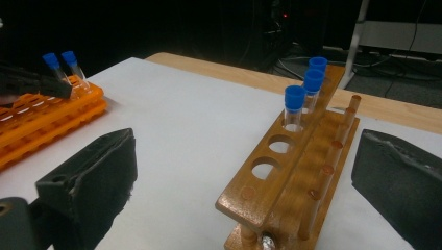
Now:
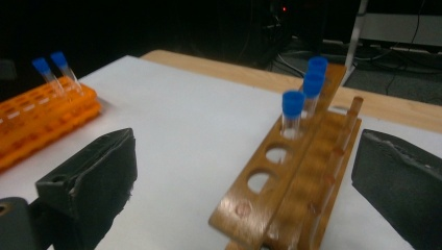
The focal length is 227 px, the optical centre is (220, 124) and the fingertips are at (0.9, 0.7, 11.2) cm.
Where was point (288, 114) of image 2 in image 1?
[290, 108]
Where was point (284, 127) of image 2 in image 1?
[285, 122]
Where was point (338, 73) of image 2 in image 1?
[337, 73]
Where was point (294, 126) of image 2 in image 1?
[295, 121]
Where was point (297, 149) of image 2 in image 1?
[298, 141]
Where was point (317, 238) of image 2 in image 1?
[316, 226]
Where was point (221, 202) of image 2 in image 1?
[227, 187]
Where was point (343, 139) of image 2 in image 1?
[341, 133]
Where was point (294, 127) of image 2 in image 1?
[295, 122]
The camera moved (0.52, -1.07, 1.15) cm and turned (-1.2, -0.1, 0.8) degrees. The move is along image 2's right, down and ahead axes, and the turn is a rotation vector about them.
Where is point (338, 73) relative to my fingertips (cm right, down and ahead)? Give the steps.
In image 1: (337, 73)
Lens distortion: small
Without the rotation = (337, 73) rotated by (1.2, 0.1, -0.8) degrees = (337, 66)
Shift in y = 66 - 73 = -7 px, too small to triangulate
Depth by eye ≈ 25.9 cm
Right of the camera = (x - centre x) · depth / focal length = (338 - 220) · 25.9 / 227 = 13.5 cm
Down from the camera = (y - centre y) · depth / focal length = (73 - 124) · 25.9 / 227 = -5.8 cm
From the fingertips = (right, down, depth) - fingertips = (13.5, -5.8, 25.9) - (0.9, 0.7, 11.2) = (12.6, -6.5, 14.7) cm
Between the fingers? no
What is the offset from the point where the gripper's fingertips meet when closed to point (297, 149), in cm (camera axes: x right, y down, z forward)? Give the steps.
In image 1: (298, 141)
Lens distortion: small
Without the rotation = (298, 141) rotated by (1.2, 0.1, -0.8) degrees = (299, 135)
Shift in y = 135 - 149 = -14 px
Pixels from centre = 135 - 124 = 11 px
Depth = (focal length · move down - pixels from centre · move ahead) / shift = (227 · (-1.07) - 11 · 1.15) / (-14) = (-242.89 - 12.65) / (-14) = -255.54 / (-14) = 18.3 cm
Right of the camera = (x - centre x) · depth / focal length = (297 - 220) · 18.3 / 227 = 6.2 cm
Down from the camera = (y - centre y) · depth / focal length = (149 - 124) · 18.3 / 227 = 2.0 cm
From the fingertips = (right, down, depth) - fingertips = (6.2, 2.0, 18.3) - (0.9, 0.7, 11.2) = (5.3, 1.3, 7.1) cm
Between the fingers? no
